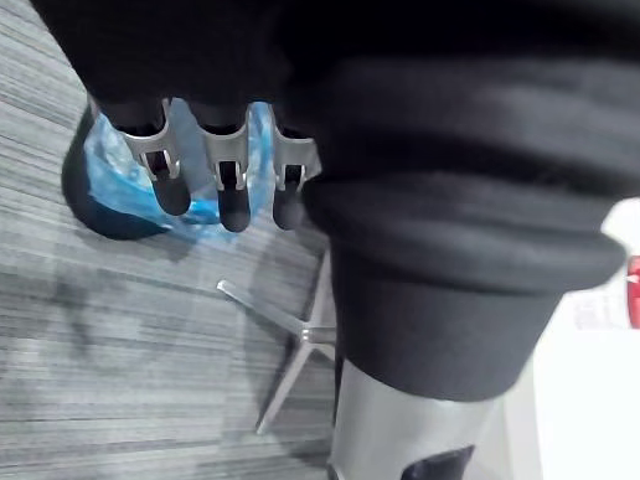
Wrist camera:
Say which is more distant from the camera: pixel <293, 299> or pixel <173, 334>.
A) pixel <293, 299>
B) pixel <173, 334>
A) pixel <293, 299>
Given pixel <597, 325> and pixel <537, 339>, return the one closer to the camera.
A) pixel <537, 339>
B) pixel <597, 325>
A) pixel <537, 339>
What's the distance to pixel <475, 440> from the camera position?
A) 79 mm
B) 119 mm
A) 79 mm
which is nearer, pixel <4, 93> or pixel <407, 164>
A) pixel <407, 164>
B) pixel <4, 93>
A) pixel <407, 164>
